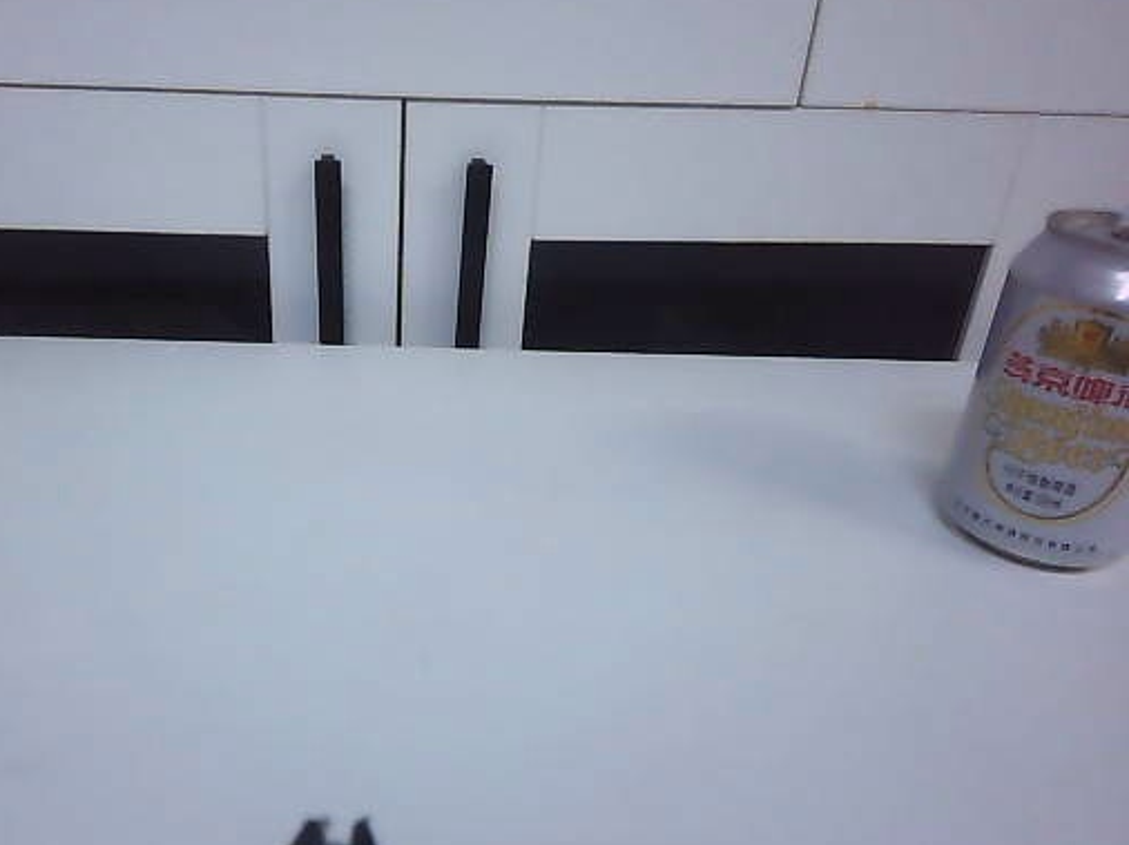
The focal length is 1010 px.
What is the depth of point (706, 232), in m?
0.555
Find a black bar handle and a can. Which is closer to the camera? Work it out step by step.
Black bar handle: at (476, 175), depth ≈ 51.9 cm
Can: at (1031, 482), depth ≈ 35.3 cm
Comparison: 35.3 < 51.9
Closer to the camera: can
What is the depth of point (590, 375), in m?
0.502
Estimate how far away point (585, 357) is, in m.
0.522
